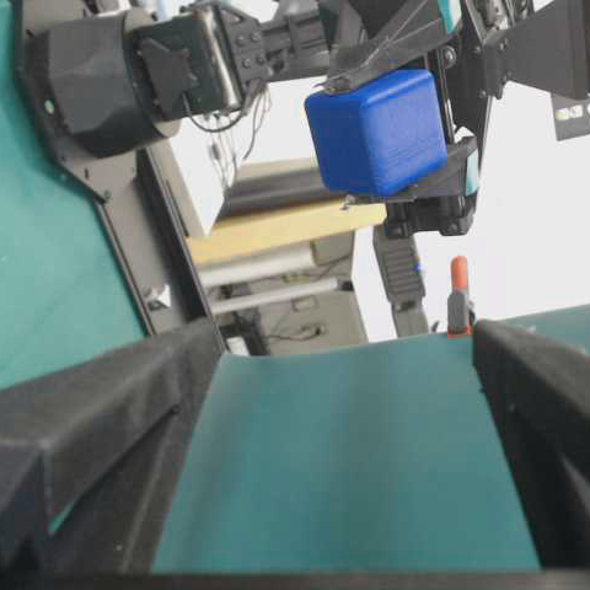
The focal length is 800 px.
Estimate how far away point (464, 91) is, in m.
0.40
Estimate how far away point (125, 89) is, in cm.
67.4
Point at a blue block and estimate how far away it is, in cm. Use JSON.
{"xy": [377, 135], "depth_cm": 30.1}
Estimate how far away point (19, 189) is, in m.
0.63
